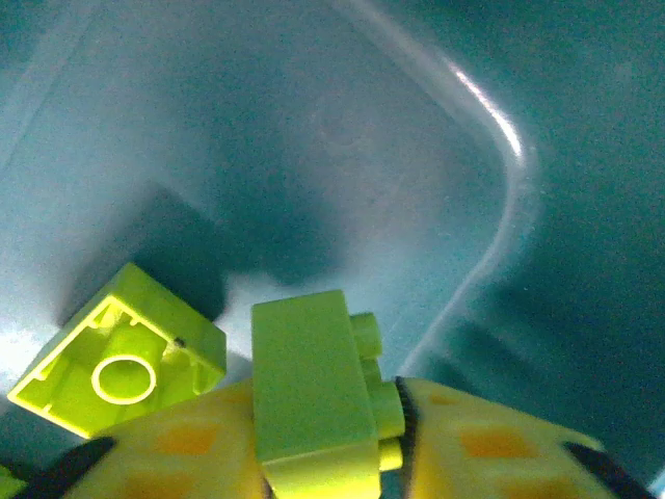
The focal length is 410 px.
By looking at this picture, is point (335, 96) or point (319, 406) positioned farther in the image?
point (335, 96)

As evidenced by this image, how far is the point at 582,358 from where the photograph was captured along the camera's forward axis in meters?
0.103

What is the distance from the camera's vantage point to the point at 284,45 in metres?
0.095

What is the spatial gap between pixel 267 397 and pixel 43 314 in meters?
0.070

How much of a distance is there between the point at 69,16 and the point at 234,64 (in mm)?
34

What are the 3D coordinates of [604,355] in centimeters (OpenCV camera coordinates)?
(6.7, 2.6, 9.9)

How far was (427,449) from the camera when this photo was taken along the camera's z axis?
67mm

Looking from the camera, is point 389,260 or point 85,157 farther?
point 389,260

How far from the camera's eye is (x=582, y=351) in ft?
0.338

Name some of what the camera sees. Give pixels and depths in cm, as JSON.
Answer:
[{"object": "loose brick", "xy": [120, 364], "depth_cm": 9.9}]

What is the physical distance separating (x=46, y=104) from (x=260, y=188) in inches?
1.96

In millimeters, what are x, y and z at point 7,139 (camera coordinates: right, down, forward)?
(-71, -24, 87)

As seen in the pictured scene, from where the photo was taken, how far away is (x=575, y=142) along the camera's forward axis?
0.350 ft

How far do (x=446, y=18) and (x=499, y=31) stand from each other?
13mm

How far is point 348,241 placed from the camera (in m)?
0.117

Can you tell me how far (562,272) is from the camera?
4.51 inches

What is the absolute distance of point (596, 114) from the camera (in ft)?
0.318

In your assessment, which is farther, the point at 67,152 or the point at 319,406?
the point at 67,152
